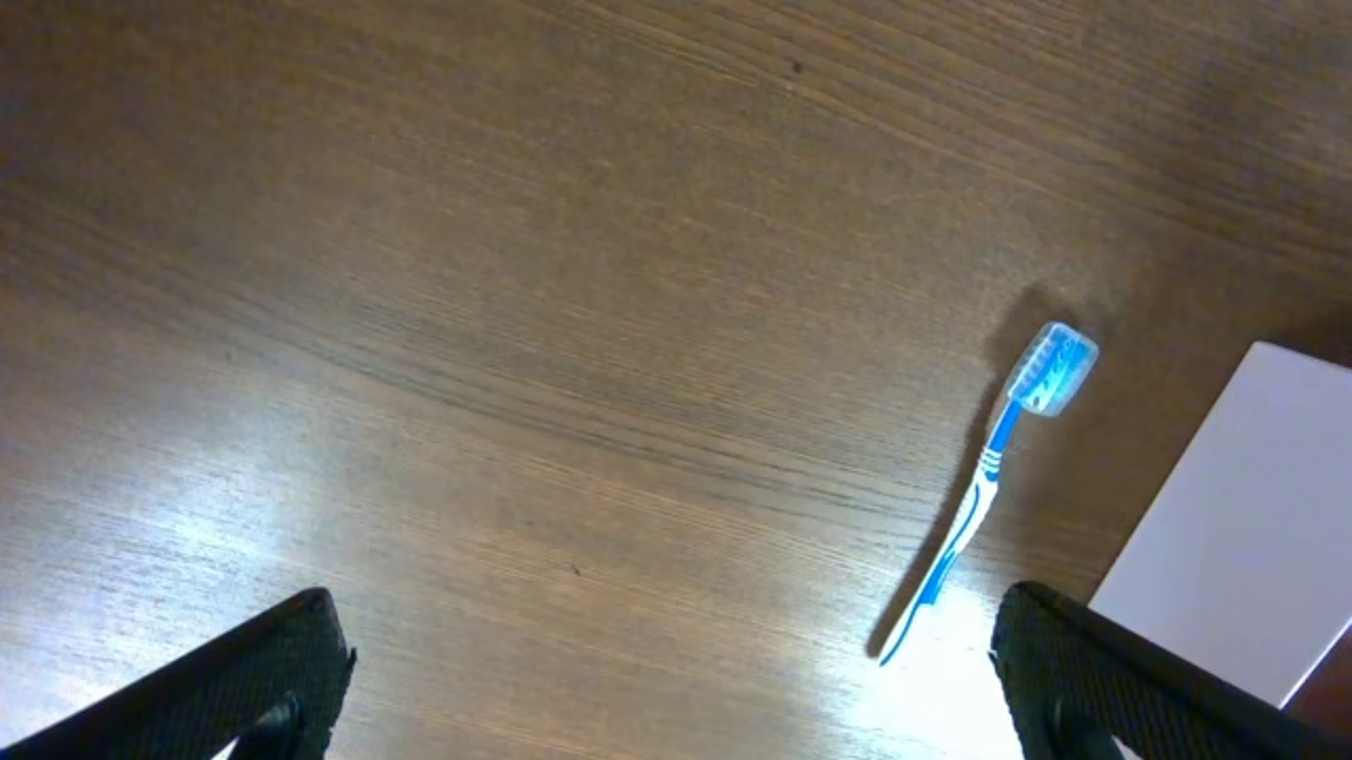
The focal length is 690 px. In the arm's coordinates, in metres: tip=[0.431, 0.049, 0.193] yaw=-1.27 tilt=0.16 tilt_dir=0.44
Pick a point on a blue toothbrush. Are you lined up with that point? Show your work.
Blue toothbrush: at (1053, 366)
Going straight down, the gripper lands at: (687, 319)
Error right in the picture: about 0.149 m
Error up in the picture: about -0.014 m
Picture right, in the arm's axes = (cos(yaw), sin(yaw)) = (cos(-1.27), sin(-1.27)) = (0.296, -0.955)
Picture up, in the arm's axes = (-sin(yaw), cos(yaw)) = (0.955, 0.296)
Move = error right * picture right + error up * picture up = 0.149 * (0.296, -0.955) + (-0.014) * (0.955, 0.296) = (0.031, -0.146) m
New position = tip + move = (0.431, 0.049) + (0.031, -0.146) = (0.462, -0.097) m
Length of the move = sqrt(0.031^2 + (-0.146)^2) = 0.149 m
Lined up (within 0.02 m)? 0.149 >= 0.02, so no
